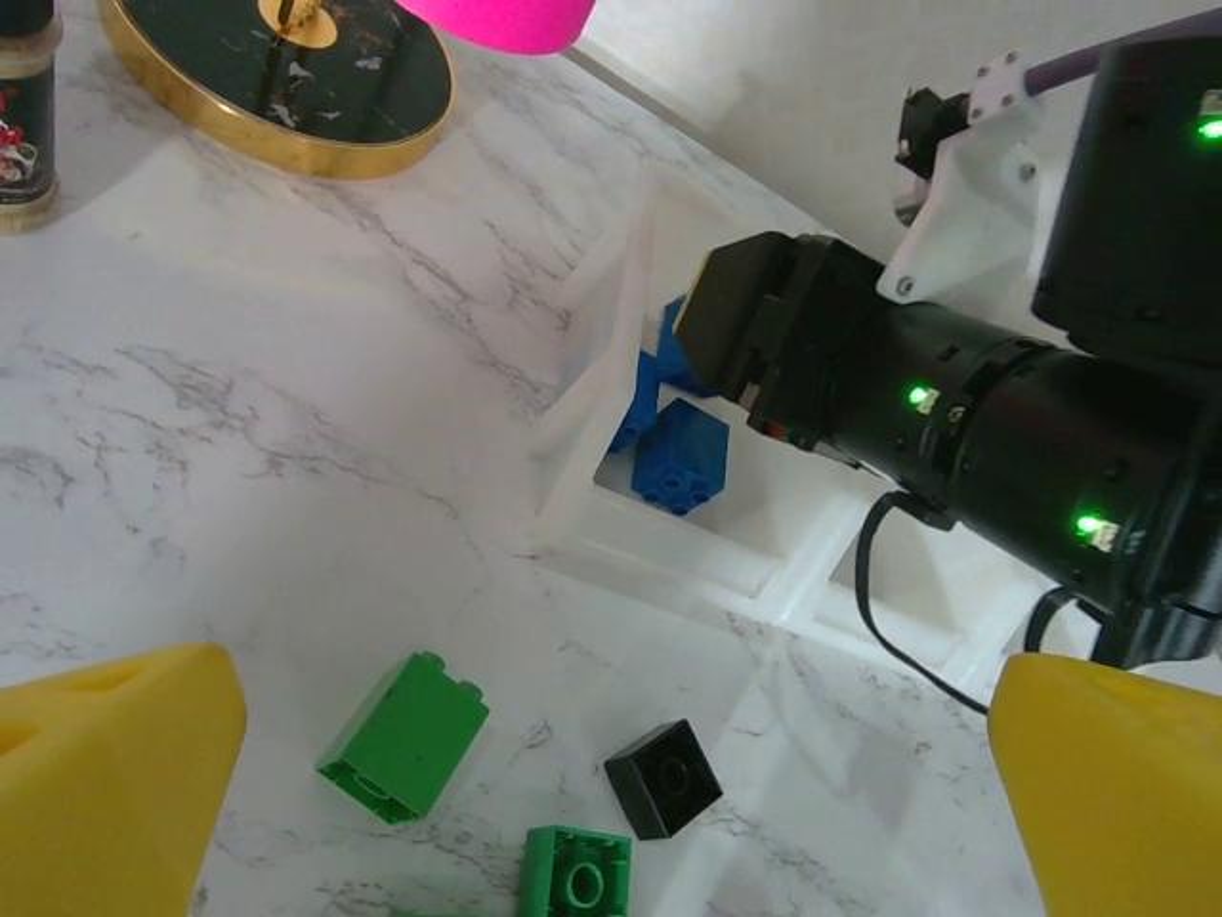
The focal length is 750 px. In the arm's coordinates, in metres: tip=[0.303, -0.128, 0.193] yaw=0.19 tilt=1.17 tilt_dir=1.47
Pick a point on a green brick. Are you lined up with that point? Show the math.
Green brick: at (401, 746)
Spot straight below the gripper: (284, 816)
Offset right in the picture ~ 0.023 m
Offset up in the picture ~ 0.018 m
Picture right, in the arm's axes = (cos(yaw), sin(yaw)) = (cos(0.19), sin(0.19)) = (0.982, 0.189)
Picture up, in the arm's axes = (-sin(yaw), cos(yaw)) = (-0.189, 0.982)
Move = offset right * picture right + offset up * picture up = 0.023 * (0.982, 0.189) + 0.018 * (-0.189, 0.982) = (0.019, 0.022) m
Goal = tip + move = (0.303, -0.128) + (0.019, 0.022) = (0.322, -0.106) m
Distance to move = sqrt(0.019**2 + 0.022**2) = 0.029 m
Lined up (within 0.02 m)? 0.029 >= 0.02, so no
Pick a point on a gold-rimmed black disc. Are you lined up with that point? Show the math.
Gold-rimmed black disc: at (354, 106)
Spot straight below the gripper: (284, 816)
Offset right in the picture ~ -0.044 m (measured parallel to the ground, though from here the point appears right of the landing spot)
Offset up in the picture ~ 0.292 m
Picture right, in the arm's axes = (cos(yaw), sin(yaw)) = (cos(0.19), sin(0.19)) = (0.982, 0.189)
Picture up, in the arm's axes = (-sin(yaw), cos(yaw)) = (-0.189, 0.982)
Move = offset right * picture right + offset up * picture up = -0.044 * (0.982, 0.189) + 0.292 * (-0.189, 0.982) = (-0.098, 0.278) m
Goal = tip + move = (0.303, -0.128) + (-0.098, 0.278) = (0.205, 0.150) m
Distance to move = sqrt((-0.098)**2 + 0.278**2) = 0.295 m
Lined up (within 0.02 m)? 0.295 >= 0.02, so no
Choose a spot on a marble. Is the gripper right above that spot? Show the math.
Marble: at (277, 381)
Spot straight below the gripper: (284, 816)
Offset right in the picture ~ -0.038 m
Offset up in the picture ~ 0.149 m
Picture right, in the arm's axes = (cos(yaw), sin(yaw)) = (cos(0.19), sin(0.19)) = (0.982, 0.189)
Picture up, in the arm's axes = (-sin(yaw), cos(yaw)) = (-0.189, 0.982)
Move = offset right * picture right + offset up * picture up = -0.038 * (0.982, 0.189) + 0.149 * (-0.189, 0.982) = (-0.065, 0.139) m
Goal = tip + move = (0.303, -0.128) + (-0.065, 0.139) = (0.238, 0.011) m
Distance to move = sqrt((-0.065)**2 + 0.139**2) = 0.153 m
Lined up (within 0.02 m)? 0.153 >= 0.02, so no
